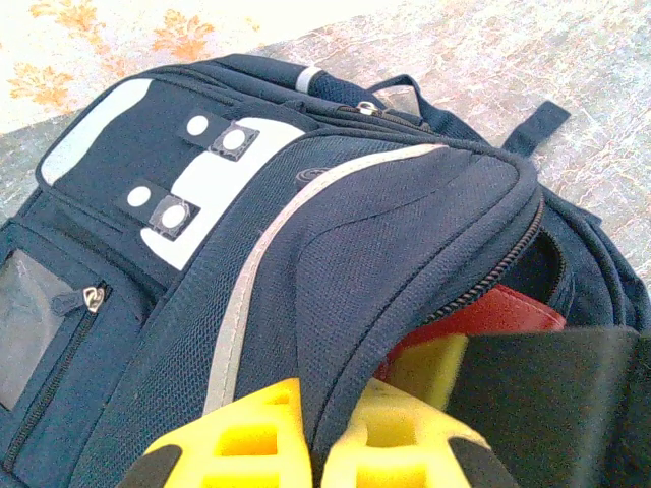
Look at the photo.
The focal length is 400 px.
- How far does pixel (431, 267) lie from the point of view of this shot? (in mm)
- 77 millimeters
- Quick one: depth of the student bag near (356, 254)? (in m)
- 0.088 meters
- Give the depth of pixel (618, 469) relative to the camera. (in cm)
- 8.2 centimeters
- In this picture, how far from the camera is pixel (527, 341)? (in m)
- 0.097 meters
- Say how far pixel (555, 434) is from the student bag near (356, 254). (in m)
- 0.058 meters
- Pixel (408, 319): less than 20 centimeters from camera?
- yep
